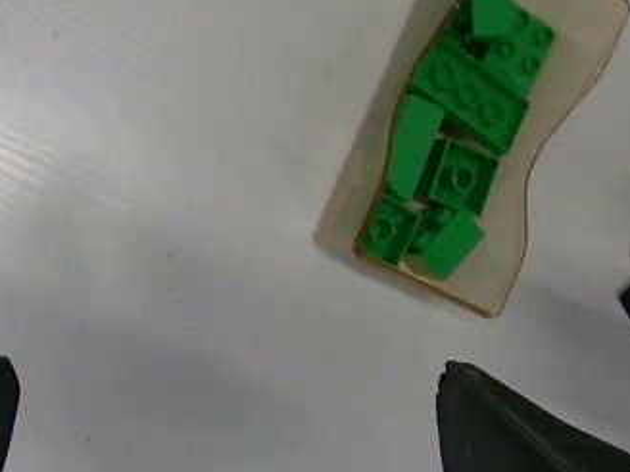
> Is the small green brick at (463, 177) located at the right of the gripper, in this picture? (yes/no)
Yes
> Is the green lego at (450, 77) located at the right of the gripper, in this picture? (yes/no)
Yes
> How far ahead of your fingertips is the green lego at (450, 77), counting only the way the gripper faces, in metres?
I'd say 0.232 metres.
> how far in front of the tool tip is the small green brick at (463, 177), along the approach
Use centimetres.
20.6 centimetres ahead.
